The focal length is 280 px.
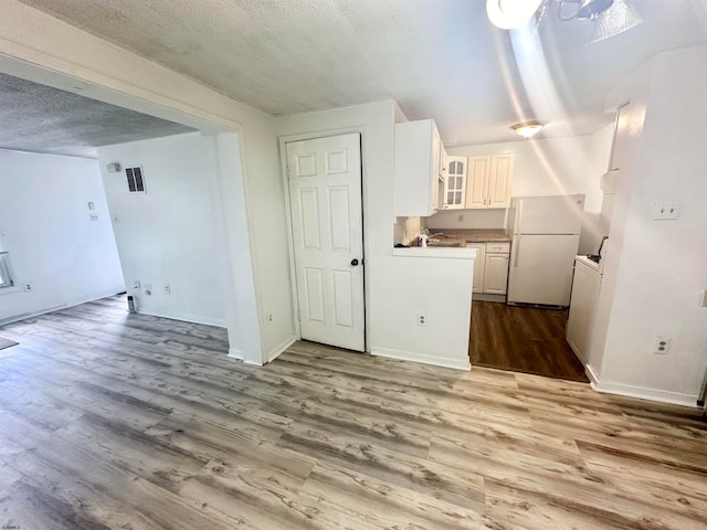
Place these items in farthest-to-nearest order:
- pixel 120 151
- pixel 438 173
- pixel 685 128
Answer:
pixel 120 151 > pixel 438 173 > pixel 685 128

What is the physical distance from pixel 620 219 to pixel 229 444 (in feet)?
10.5

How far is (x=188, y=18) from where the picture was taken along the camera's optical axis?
1296 millimetres

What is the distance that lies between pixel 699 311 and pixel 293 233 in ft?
10.8

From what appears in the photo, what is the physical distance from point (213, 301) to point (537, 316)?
14.1 feet

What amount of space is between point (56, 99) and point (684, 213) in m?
4.63

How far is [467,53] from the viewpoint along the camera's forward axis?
1691 mm

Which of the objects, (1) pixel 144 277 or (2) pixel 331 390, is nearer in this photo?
(2) pixel 331 390

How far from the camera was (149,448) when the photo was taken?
1.80 metres

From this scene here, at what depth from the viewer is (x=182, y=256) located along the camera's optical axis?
3691mm

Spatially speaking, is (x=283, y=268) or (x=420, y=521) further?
(x=283, y=268)

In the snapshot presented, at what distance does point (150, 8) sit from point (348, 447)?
252 cm

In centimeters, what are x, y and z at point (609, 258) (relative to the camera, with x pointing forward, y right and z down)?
(219, 202, -5)

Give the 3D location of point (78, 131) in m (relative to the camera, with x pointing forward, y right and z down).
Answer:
(3.07, -3.05, -1.48)

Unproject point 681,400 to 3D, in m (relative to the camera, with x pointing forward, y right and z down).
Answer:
(2.03, 2.41, 1.00)

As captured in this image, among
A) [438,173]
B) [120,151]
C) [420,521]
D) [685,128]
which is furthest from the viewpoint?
[120,151]

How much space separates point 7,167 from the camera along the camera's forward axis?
3.86 m

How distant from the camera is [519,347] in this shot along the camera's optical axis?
9.53ft

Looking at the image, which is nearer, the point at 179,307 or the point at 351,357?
the point at 351,357

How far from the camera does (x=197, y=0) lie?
118cm

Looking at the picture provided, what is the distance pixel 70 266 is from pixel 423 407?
5825 mm

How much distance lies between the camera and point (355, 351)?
2.92 meters

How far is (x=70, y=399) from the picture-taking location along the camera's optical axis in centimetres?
230
